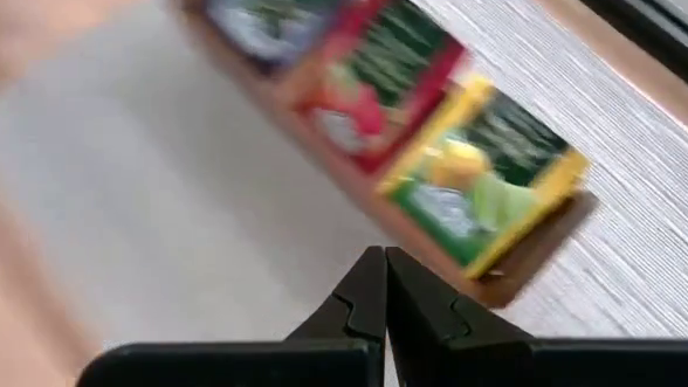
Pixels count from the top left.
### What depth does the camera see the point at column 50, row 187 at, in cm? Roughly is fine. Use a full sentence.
From where the picture was taken, the point at column 50, row 187 is about 25 cm away.

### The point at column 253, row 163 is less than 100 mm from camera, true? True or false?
False

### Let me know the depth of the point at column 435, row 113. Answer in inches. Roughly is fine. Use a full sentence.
Measured from the camera, the point at column 435, row 113 is 7 in away.

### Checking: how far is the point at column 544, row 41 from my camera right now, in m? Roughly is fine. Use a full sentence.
Looking through the camera, the point at column 544, row 41 is about 0.25 m away.

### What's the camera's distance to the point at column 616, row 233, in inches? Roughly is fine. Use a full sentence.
From the viewpoint of this photo, the point at column 616, row 233 is 9 in away.

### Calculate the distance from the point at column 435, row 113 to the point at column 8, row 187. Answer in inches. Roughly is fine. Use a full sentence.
As the crow flies, the point at column 435, row 113 to the point at column 8, row 187 is 11 in.

